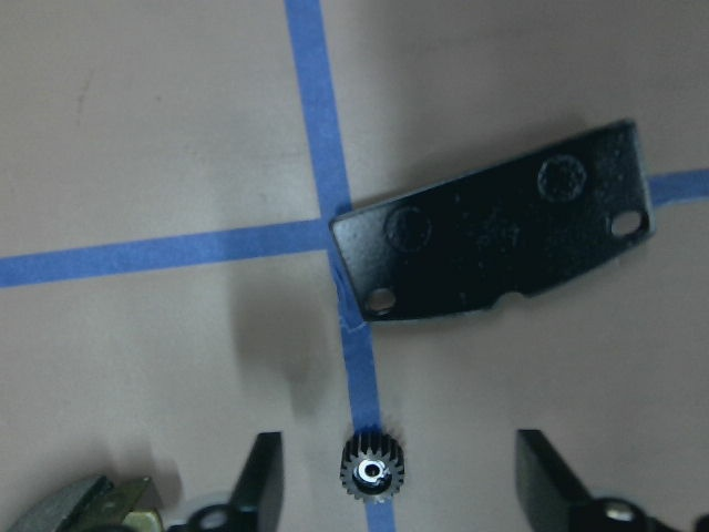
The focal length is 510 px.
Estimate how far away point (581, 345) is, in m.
0.17
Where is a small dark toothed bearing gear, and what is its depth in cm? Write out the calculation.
Position in the image: (372, 457)
Edges: (372, 432), (372, 501)
Size in pixels = 501 - 432 = 69 px
Physical size ≈ 2.2 cm
Distance from the camera = focal length * physical size / size in pixels = 510 * 2.2 / 69 = 16.3 cm
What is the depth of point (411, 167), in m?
0.16
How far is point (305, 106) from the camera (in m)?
0.15
